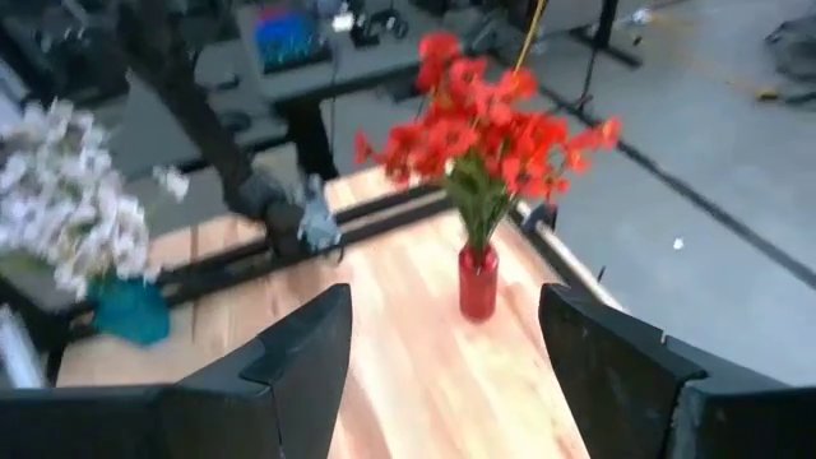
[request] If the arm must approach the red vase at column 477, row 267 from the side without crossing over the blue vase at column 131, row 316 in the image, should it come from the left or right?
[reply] right
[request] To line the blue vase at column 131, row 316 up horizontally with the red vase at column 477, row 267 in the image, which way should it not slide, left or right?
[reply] left
